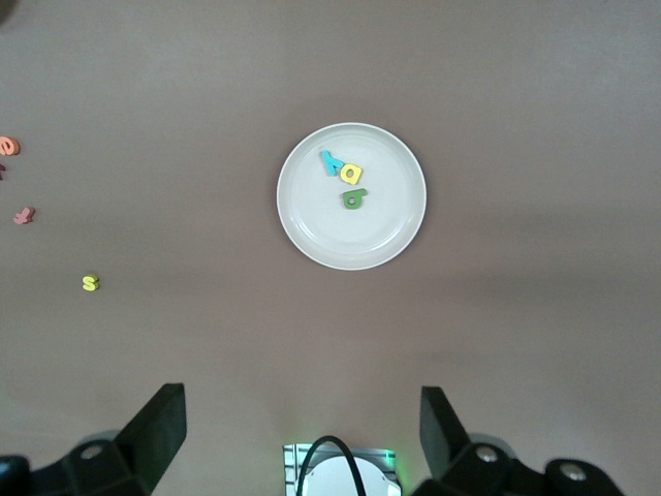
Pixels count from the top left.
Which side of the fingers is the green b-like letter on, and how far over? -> right by 0.041 metres
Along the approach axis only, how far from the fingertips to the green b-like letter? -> ~0.397 metres
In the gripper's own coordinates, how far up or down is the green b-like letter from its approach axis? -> up by 0.084 metres
